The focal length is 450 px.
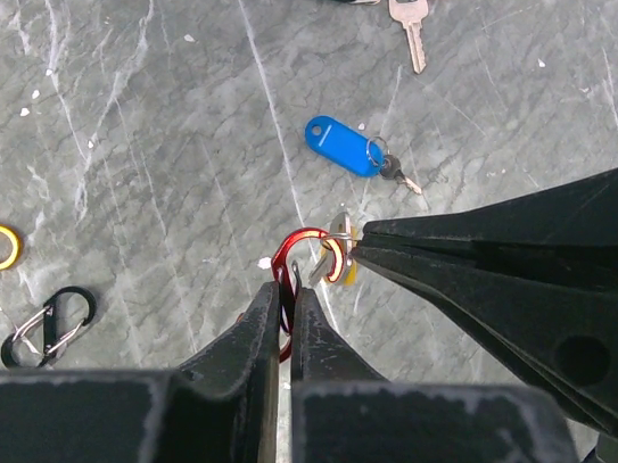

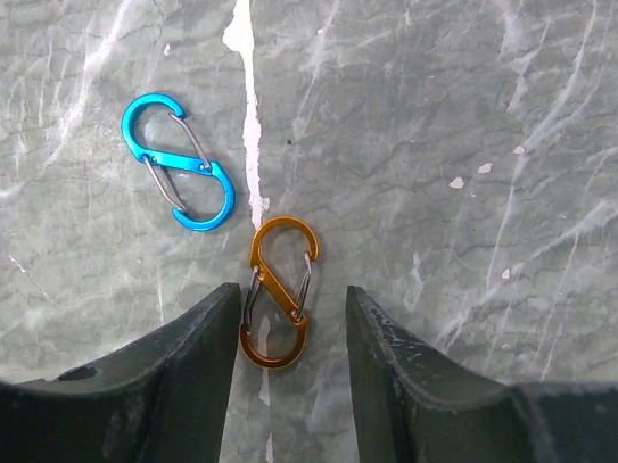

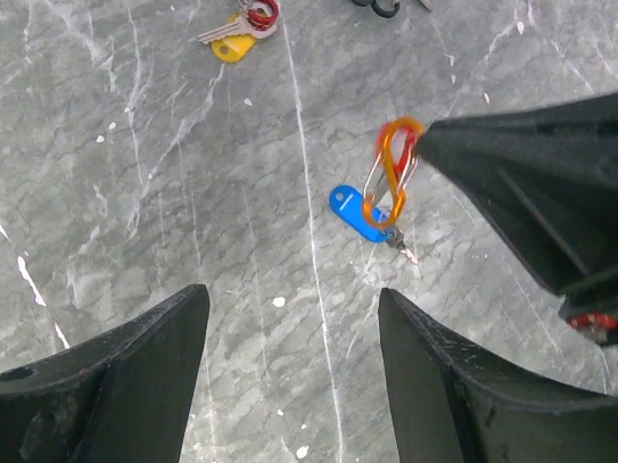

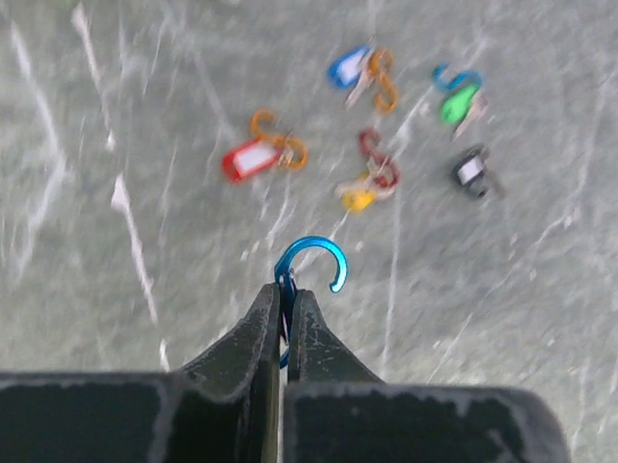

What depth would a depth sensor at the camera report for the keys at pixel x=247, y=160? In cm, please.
About 32.5 cm.
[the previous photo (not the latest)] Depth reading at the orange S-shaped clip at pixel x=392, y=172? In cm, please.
About 20.1 cm.
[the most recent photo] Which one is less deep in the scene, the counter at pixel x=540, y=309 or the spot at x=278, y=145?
The spot at x=278, y=145.
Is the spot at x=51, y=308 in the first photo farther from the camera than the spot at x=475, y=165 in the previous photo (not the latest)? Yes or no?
Yes.
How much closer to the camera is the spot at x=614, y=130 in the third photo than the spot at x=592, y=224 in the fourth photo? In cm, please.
33.2 cm.
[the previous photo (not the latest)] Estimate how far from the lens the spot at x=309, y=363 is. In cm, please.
About 28.3 cm.
